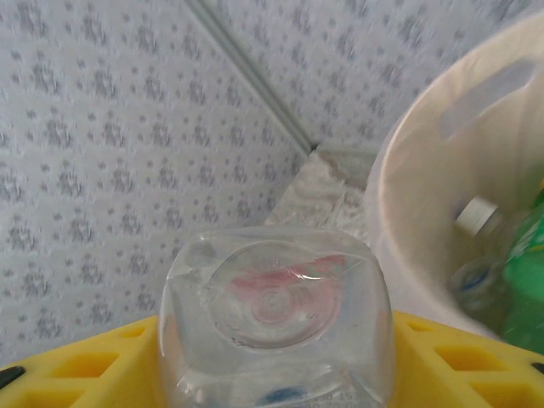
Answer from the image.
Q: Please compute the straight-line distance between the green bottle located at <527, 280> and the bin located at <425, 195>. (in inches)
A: 4.0 inches
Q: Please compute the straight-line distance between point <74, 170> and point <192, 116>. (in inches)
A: 9.7 inches
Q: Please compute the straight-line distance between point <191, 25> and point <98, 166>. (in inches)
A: 13.0 inches
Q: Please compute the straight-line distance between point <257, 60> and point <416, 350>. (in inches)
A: 28.8 inches
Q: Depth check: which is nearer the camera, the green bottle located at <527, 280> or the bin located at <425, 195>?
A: The green bottle
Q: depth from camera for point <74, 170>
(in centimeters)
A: 57.7 centimeters
